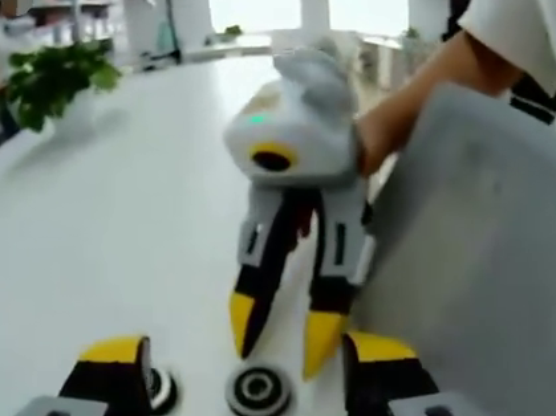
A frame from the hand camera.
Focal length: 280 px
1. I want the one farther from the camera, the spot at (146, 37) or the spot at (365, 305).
The spot at (146, 37), it's more distant.
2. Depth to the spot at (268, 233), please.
Its depth is about 198mm.
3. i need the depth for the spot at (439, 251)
Roughly 194mm.
